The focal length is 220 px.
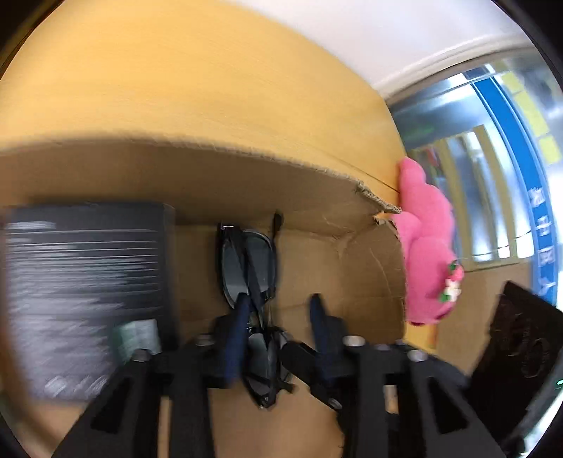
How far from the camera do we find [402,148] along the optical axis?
1.653 ft

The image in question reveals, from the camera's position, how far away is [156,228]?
0.09 m

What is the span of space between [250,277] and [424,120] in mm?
750

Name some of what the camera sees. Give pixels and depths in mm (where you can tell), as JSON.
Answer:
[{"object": "folded sunglasses", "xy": [248, 264], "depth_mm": 150}, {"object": "black carton", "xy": [84, 282]}, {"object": "cardboard box", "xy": [352, 247], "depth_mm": 213}]

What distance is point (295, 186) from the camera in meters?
0.12

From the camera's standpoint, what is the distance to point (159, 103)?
13.6 centimetres

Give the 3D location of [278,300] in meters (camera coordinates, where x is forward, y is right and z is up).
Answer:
(0.168, 0.000, -0.046)

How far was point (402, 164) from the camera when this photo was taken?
41.8 centimetres

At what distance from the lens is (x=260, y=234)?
163 mm

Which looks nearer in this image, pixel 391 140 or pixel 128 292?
pixel 128 292

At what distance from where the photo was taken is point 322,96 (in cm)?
29.2

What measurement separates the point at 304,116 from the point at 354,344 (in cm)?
26.8

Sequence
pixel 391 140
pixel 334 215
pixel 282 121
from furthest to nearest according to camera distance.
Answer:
pixel 391 140 → pixel 282 121 → pixel 334 215

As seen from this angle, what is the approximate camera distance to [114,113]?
0.11 metres

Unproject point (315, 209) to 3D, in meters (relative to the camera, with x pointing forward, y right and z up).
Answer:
(0.156, 0.027, 0.025)

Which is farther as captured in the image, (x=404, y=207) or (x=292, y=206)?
(x=404, y=207)

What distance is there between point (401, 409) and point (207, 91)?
0.27m

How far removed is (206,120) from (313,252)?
155mm
